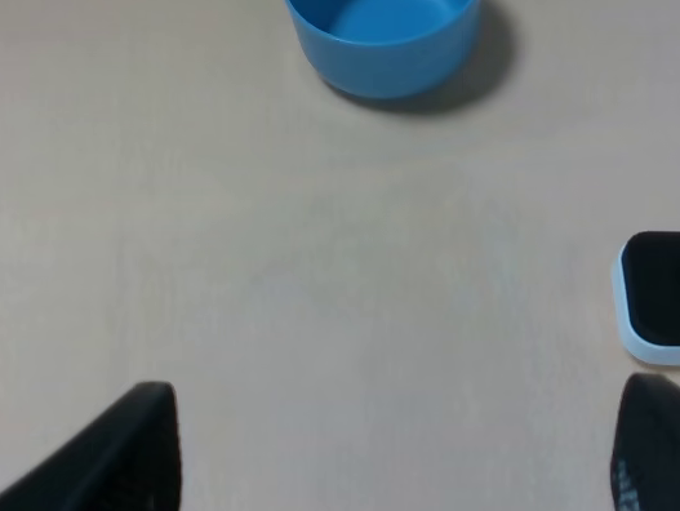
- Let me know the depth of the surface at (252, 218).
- The camera is 17.0 in from the surface at (252, 218).
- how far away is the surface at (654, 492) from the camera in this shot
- About 3.9 in from the camera.
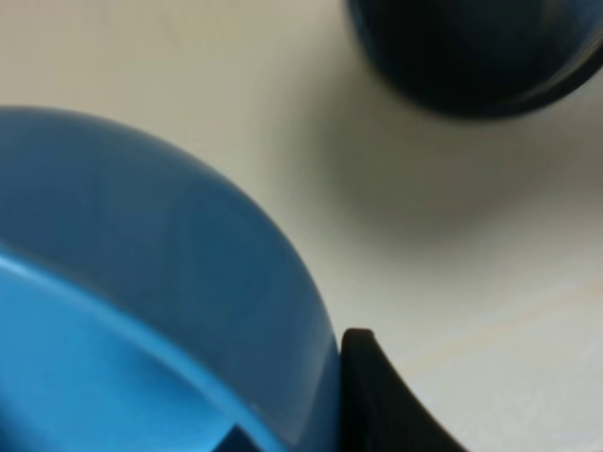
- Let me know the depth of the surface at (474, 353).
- The camera is 11.9 in from the surface at (474, 353).
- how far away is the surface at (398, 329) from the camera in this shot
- About 12.0 in from the camera.
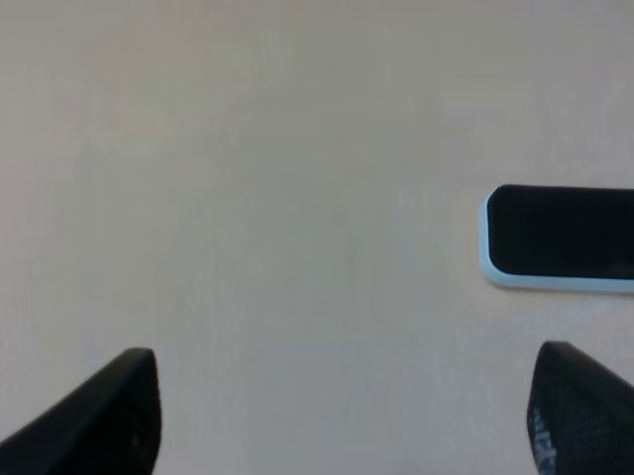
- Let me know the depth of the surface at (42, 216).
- The camera is 15.6 in from the surface at (42, 216).
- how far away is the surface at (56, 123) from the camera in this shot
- About 16.4 in from the camera.
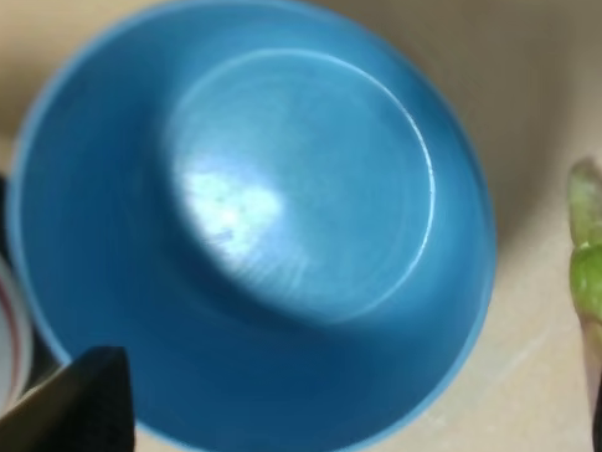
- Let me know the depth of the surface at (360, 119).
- The camera is 8.6 in from the surface at (360, 119).
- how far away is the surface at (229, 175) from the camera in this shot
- About 9.1 in from the camera.
